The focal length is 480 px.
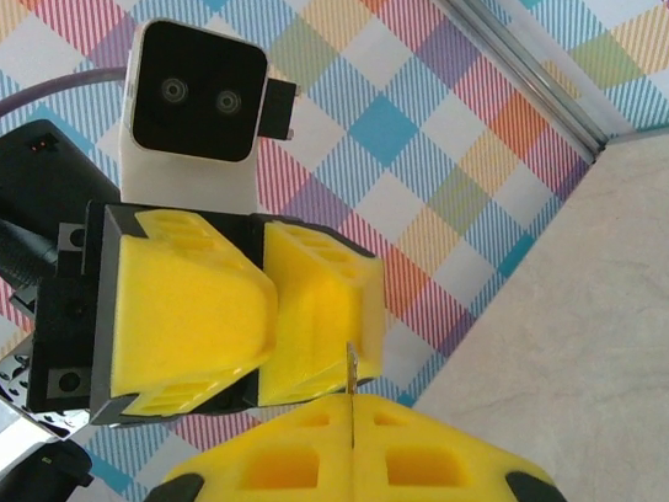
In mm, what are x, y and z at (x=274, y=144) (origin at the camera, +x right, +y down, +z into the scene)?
(-91, -164, 740)

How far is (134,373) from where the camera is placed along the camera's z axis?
0.100 m

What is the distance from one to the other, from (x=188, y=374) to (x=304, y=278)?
0.040 m

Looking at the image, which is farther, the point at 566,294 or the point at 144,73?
the point at 566,294

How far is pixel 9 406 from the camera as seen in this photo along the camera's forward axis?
0.290 meters

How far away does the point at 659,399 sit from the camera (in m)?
0.424

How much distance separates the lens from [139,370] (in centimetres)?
10.0

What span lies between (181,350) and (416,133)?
740 millimetres

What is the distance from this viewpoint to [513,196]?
0.833m

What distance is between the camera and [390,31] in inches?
30.26

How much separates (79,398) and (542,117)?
2.831 ft

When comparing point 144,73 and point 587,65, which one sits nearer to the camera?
point 144,73

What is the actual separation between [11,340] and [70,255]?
65.8cm

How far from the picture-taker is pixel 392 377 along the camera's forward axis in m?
0.803

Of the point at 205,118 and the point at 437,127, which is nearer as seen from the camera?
the point at 205,118

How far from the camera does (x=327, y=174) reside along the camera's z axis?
760 mm

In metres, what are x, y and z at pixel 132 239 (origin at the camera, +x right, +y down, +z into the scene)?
(-0.043, -0.003, 0.104)
